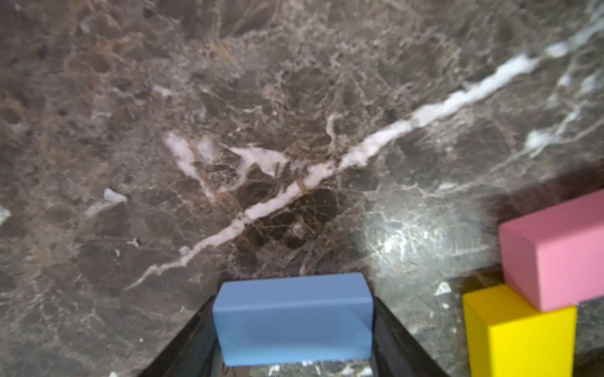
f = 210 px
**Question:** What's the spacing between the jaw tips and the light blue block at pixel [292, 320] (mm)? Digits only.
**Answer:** 18

